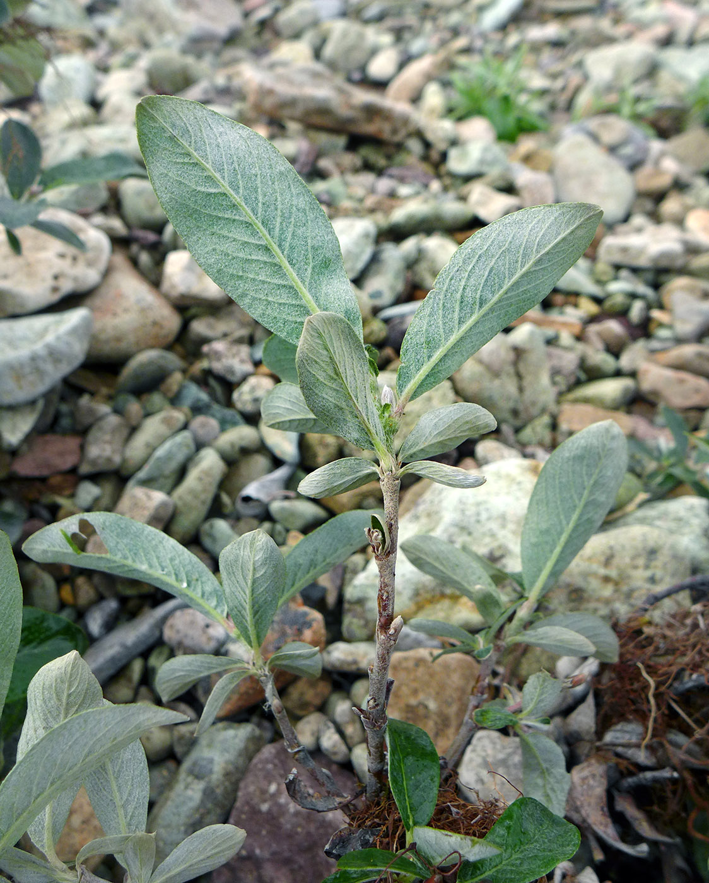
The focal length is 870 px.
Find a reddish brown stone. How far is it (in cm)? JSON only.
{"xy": [48, 456], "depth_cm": 42.3}
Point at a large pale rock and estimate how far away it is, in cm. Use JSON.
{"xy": [455, 525], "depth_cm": 38.9}
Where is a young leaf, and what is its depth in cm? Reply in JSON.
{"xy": [244, 217], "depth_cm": 24.3}
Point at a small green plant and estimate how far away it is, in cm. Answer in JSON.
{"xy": [496, 94], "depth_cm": 77.9}
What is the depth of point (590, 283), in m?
0.592
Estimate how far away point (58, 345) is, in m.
0.415
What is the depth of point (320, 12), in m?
0.881
